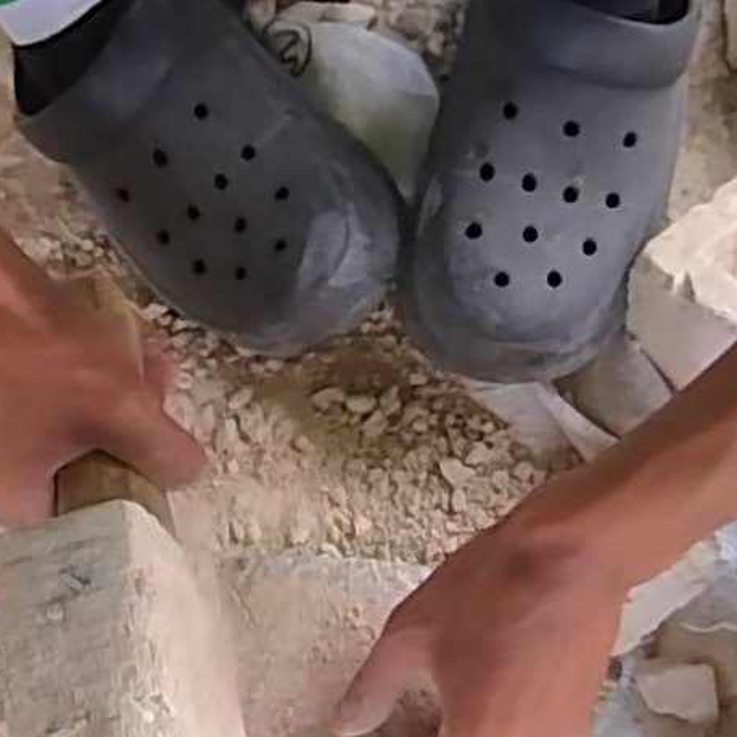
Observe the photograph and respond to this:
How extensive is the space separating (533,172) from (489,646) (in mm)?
213

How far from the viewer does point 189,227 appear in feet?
1.56

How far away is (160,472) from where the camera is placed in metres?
0.37

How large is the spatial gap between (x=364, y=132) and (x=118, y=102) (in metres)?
0.12

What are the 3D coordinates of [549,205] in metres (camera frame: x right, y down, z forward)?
(0.081, -0.072, 0.450)

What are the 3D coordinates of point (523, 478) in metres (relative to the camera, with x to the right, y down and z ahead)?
(0.079, 0.056, 0.502)

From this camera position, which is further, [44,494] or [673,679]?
[673,679]

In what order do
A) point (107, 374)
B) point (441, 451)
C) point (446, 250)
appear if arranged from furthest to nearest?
point (441, 451), point (446, 250), point (107, 374)

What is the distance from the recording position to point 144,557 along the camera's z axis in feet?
1.07

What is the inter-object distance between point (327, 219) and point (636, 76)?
5.89 inches

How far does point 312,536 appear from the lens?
49.0cm

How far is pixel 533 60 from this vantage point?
1.436 feet

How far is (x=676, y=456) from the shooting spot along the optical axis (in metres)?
0.31

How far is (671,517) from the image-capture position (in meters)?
0.32

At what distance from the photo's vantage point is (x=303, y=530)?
488 millimetres

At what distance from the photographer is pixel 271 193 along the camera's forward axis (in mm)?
456

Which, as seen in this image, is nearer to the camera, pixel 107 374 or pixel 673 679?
pixel 107 374

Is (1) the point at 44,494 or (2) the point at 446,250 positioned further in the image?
(2) the point at 446,250

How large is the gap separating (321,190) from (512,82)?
0.312 ft

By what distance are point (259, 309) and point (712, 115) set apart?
0.27 m

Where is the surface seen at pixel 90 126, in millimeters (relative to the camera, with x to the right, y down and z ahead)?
(-123, -107, 465)

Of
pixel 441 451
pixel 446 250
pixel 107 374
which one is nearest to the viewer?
pixel 107 374

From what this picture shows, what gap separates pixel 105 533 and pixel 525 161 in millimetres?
244
